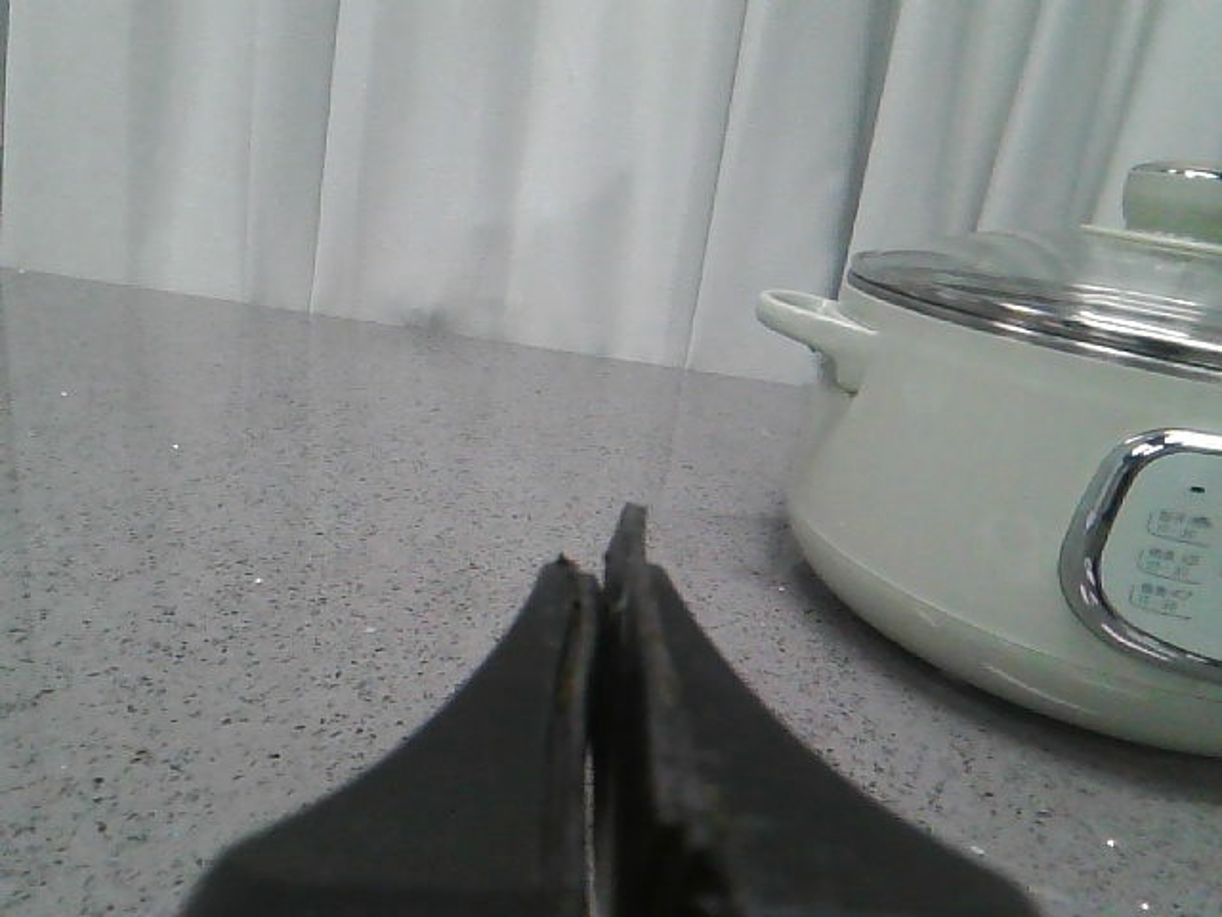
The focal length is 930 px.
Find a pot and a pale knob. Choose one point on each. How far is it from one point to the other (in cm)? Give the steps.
Pot: pixel (953, 516), depth ≈ 31.7 cm
Pale knob: pixel (1169, 201), depth ≈ 35.6 cm
Offset across the image ≈ 14.9 cm
Depth offset = 35.6 − 31.7 = 3.9 cm
Straight-line distance = √(offset across the image² + depth offset²) = √(14.9² + 3.9²) = 15.4 cm
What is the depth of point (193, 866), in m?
0.22
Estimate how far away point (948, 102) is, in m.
0.73
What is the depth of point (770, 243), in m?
0.76
